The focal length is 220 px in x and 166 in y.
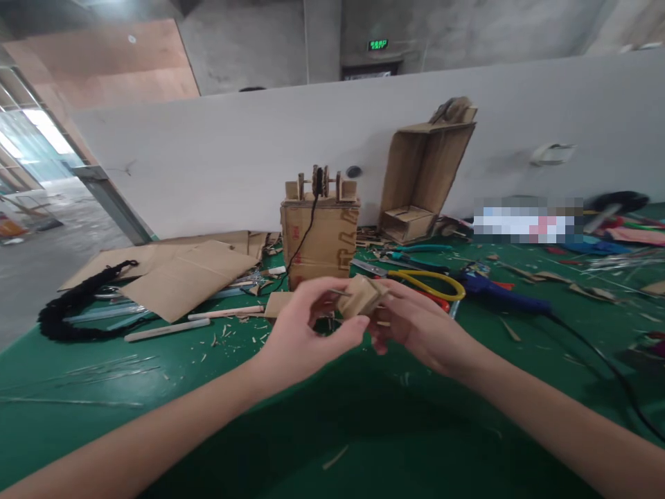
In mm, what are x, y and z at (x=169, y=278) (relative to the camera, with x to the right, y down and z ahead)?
(-326, 78, 386)

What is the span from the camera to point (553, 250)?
21.17 inches

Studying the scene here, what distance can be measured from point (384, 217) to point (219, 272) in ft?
1.392

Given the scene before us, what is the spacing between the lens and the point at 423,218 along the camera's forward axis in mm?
510

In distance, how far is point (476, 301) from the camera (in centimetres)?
37.7

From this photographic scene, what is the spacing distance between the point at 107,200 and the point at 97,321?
0.381m

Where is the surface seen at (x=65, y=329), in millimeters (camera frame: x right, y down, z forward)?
(-435, 174, 281)

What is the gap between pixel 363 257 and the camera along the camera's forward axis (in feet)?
1.681

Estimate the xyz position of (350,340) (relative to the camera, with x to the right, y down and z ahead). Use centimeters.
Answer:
(1.4, 10.0, 18.7)

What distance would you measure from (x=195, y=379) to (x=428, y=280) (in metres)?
0.411

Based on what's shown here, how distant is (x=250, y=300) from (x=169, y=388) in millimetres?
179

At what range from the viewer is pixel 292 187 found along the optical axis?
0.267 meters

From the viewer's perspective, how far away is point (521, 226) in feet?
1.830

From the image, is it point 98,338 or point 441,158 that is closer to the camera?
point 98,338

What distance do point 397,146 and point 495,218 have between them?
13.64 inches

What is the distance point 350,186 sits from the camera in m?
0.275

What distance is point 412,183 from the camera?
492 mm

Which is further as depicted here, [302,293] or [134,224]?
[134,224]

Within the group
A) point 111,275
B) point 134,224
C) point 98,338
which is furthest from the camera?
point 134,224

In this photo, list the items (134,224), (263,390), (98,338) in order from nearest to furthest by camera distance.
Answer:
(263,390)
(98,338)
(134,224)

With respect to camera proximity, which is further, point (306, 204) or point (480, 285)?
point (480, 285)

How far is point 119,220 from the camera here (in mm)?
472

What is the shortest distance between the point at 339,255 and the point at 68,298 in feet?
1.682
